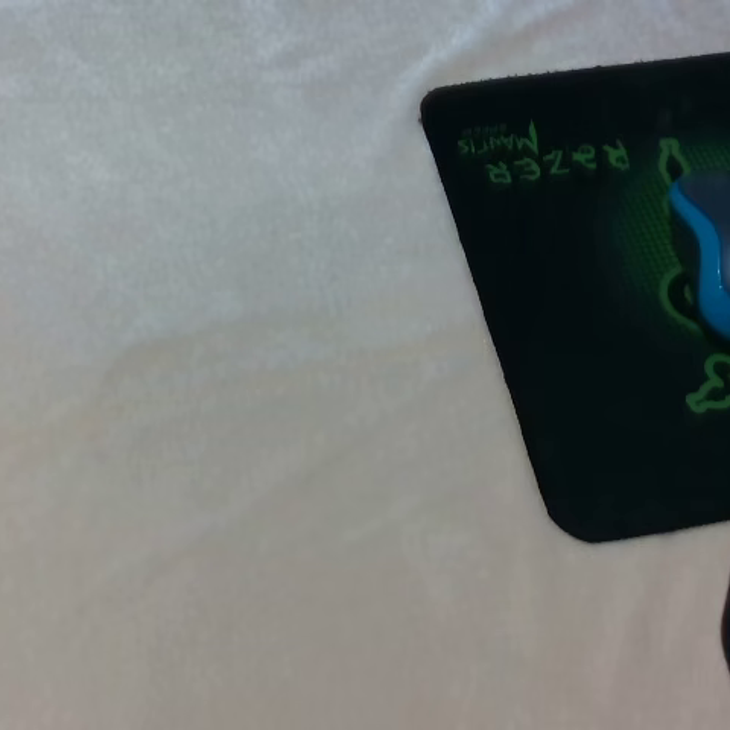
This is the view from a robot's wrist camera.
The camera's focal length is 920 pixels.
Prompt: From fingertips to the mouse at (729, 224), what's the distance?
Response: 33.5 cm

